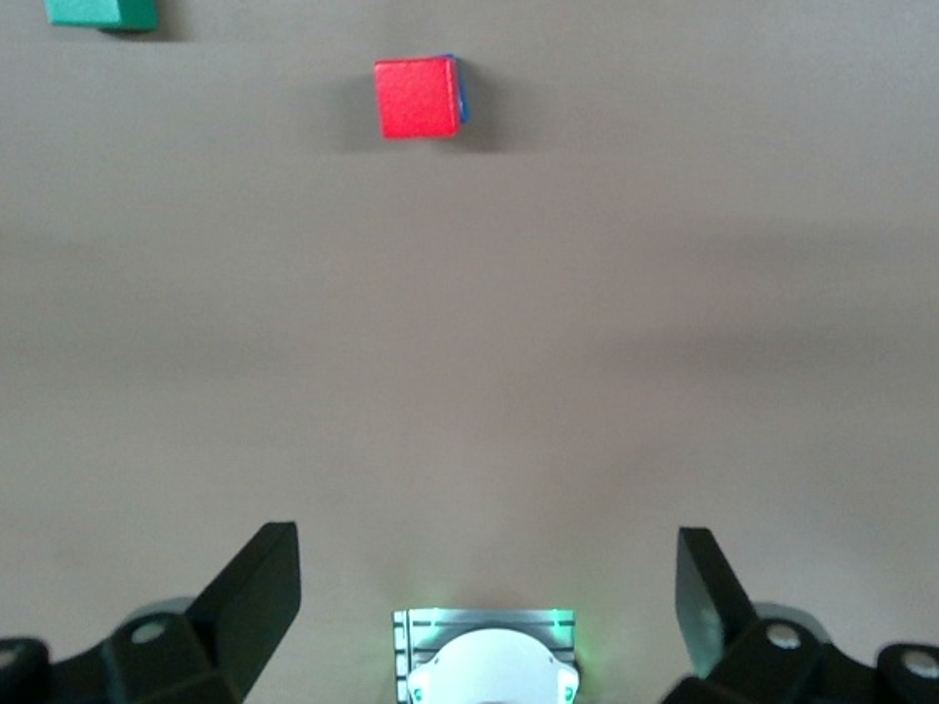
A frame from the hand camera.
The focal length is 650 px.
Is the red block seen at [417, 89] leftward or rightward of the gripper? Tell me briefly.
Pretty sure it's left.
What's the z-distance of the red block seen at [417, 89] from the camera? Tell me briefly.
Roughly 421mm from the viewpoint.
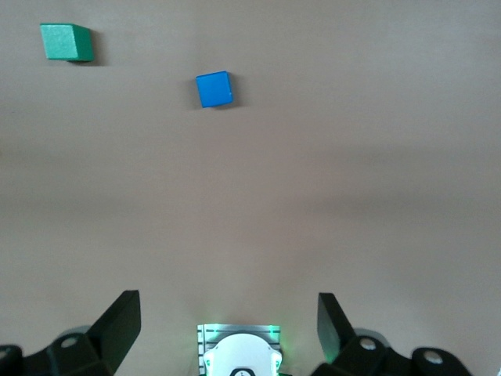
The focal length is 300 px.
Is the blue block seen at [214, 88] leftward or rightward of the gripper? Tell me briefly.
Pretty sure it's left.
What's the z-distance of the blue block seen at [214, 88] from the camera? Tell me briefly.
Roughly 481mm from the viewpoint.
